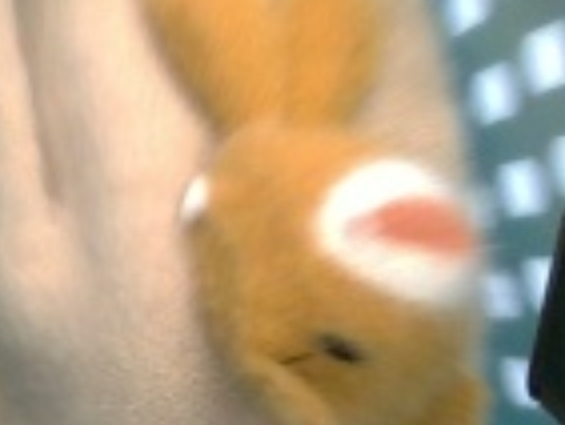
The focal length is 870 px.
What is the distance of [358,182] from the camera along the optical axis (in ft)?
0.345

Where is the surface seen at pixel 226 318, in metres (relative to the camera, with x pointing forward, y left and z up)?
(0.110, 0.007, -0.013)

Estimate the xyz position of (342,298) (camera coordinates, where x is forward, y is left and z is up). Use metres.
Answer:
(0.102, -0.006, -0.010)

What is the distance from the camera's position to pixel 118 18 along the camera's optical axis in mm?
129

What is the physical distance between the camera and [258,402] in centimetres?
11.2

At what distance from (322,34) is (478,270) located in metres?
0.041

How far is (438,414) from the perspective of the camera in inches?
4.42

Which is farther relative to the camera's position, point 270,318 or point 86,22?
point 86,22

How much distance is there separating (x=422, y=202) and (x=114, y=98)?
0.048 meters

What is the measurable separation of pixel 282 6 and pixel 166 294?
1.74 inches

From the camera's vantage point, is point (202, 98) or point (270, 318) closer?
point (270, 318)

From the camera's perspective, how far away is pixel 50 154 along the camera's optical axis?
5.16 inches

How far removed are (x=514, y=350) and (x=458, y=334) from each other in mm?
48

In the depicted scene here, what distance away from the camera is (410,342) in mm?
104

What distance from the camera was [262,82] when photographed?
12.3 centimetres

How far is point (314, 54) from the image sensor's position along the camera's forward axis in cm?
12.6

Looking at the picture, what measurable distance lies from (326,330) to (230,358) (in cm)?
1.5

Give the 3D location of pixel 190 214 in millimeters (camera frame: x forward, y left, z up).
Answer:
(118, 13, 0)

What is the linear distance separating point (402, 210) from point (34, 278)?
5.3 cm

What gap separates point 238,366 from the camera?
4.29 inches
